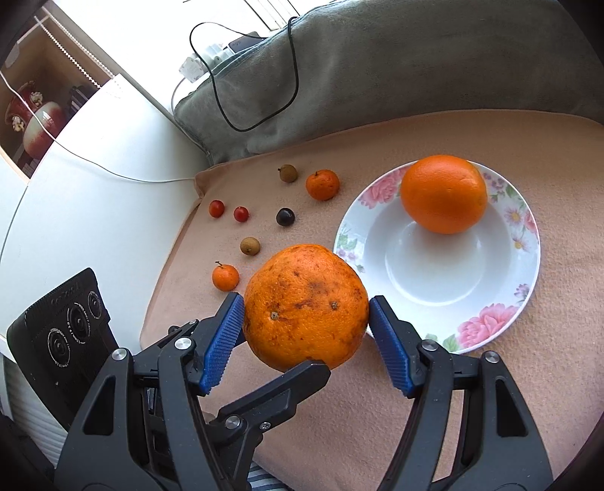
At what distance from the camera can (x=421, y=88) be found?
212mm

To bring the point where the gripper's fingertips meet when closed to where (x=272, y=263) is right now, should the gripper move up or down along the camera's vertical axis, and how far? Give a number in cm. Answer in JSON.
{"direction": "up", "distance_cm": 2.4}

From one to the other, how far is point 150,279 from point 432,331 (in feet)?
1.681

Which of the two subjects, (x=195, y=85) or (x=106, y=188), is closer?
(x=106, y=188)

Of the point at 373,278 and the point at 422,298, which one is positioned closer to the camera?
the point at 422,298

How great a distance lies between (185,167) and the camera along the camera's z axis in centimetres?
48.1

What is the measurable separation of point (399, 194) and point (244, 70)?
0.271 m

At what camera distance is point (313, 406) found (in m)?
0.164

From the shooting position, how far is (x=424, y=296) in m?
0.166

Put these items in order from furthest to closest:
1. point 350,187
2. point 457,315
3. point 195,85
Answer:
point 195,85 > point 350,187 > point 457,315

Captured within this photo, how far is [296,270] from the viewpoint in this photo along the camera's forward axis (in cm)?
11.1

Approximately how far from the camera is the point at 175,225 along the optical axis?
1.552 ft

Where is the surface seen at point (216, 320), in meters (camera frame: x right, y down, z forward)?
(-0.037, 0.035, 0.090)

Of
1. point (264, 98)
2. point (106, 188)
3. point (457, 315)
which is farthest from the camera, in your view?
point (106, 188)

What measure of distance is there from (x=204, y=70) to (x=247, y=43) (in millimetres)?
88

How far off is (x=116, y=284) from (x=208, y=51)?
1.561 ft

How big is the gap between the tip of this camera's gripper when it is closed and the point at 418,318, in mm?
90

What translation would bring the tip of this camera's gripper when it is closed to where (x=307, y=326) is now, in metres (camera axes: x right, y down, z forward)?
(0.001, 0.002, -0.031)

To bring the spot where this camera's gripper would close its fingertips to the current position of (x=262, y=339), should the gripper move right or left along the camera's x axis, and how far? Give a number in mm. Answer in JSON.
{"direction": "left", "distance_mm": 21}

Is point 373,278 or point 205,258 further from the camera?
point 205,258

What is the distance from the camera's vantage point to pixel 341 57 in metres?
0.209

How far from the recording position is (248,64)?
25.4cm

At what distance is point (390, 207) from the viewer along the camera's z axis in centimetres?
21.5

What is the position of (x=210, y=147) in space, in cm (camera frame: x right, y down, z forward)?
(-21.1, -20.8, 47.4)

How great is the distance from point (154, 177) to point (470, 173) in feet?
1.766

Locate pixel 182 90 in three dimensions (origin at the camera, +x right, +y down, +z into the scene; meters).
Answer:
(-0.277, -0.340, 0.399)

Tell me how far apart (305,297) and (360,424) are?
131mm
